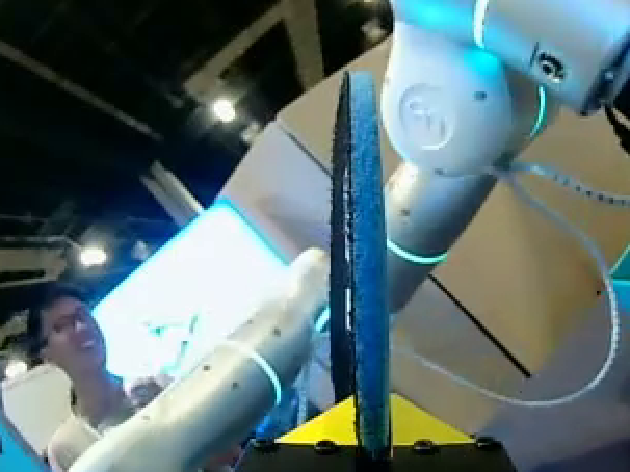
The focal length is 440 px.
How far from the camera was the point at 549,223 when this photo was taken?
1.901m

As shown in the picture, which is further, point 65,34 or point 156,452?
point 65,34

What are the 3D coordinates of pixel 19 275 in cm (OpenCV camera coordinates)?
(-455.7, 58.3, 557.8)

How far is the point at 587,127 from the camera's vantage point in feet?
6.297

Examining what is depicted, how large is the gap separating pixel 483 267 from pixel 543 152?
67.6 centimetres

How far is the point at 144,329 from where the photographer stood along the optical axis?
5.652 feet

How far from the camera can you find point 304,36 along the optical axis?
543.4 cm

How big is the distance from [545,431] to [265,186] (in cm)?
160.7

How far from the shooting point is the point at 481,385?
6.030ft

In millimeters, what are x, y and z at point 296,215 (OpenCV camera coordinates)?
(-86, -94, 1999)

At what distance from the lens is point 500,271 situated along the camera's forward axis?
1.847 meters

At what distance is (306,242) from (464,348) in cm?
86.7

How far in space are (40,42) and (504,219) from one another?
177.20 inches

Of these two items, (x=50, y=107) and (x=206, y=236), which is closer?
(x=206, y=236)

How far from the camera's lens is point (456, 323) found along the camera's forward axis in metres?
1.828

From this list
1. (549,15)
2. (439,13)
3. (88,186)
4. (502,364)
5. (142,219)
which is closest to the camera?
(549,15)

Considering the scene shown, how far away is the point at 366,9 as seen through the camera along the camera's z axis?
5.449 meters
